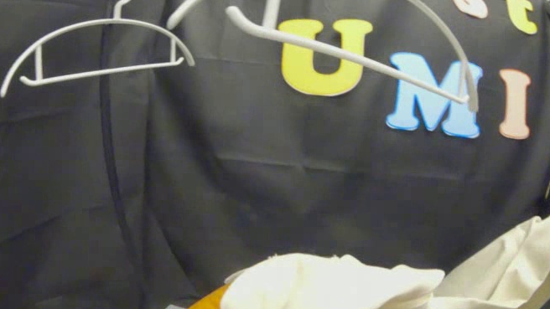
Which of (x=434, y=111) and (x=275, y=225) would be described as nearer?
(x=434, y=111)

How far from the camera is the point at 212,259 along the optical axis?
1.032 m

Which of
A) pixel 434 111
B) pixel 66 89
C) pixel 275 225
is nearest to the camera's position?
pixel 66 89

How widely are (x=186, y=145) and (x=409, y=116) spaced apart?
2.684 feet

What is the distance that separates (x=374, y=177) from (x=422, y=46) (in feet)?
1.843

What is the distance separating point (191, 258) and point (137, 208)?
0.346 m

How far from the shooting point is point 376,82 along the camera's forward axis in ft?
2.759

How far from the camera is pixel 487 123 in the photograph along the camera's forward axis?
70.2 centimetres

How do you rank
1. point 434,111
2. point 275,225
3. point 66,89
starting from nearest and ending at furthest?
point 66,89
point 434,111
point 275,225

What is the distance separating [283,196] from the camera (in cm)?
94.9

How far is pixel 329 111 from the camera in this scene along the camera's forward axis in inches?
35.08

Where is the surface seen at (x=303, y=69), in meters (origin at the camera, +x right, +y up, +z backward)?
(0.105, 0.343, -0.902)

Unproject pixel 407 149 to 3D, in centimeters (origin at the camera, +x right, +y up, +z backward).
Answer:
(44.2, 1.5, -81.9)

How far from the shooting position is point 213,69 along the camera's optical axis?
3.091 feet

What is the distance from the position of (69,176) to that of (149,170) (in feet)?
1.211

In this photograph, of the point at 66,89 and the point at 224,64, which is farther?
the point at 224,64

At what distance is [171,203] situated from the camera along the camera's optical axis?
103.1cm

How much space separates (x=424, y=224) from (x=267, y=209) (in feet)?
1.916

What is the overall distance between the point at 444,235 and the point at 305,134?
26.63 inches

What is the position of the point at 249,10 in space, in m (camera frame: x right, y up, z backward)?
(-0.095, 0.646, -0.914)

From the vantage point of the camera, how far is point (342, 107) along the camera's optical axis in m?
0.879

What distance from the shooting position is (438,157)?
0.782 meters
